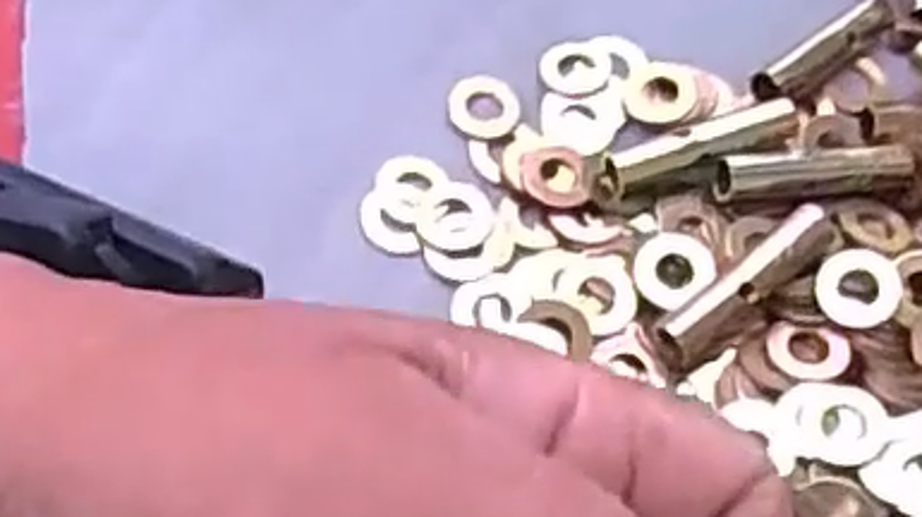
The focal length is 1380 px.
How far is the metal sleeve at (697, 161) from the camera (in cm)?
29.9
